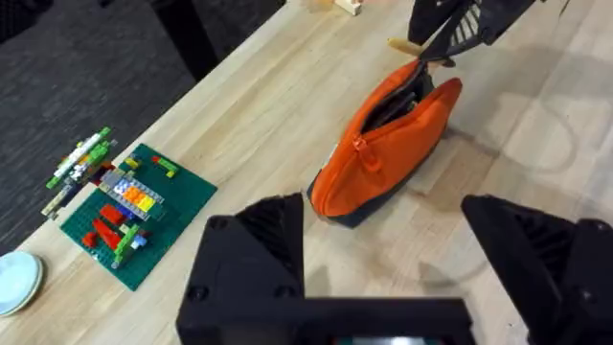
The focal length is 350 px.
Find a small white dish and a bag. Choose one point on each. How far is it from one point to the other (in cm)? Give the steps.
Small white dish: at (14, 282), depth ~ 44.3 cm
Bag: at (383, 163), depth ~ 38.0 cm
Gap across the image ~ 47.8 cm
Depth gap = 44.3 - 38.0 = 6.3 cm
Straight-line distance = sqrt(gap across the image**2 + depth gap**2) = sqrt(47.8**2 + 6.3**2) = 48.2 cm
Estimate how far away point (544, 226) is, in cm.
13.5
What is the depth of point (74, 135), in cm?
182.3
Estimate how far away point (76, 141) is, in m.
1.801
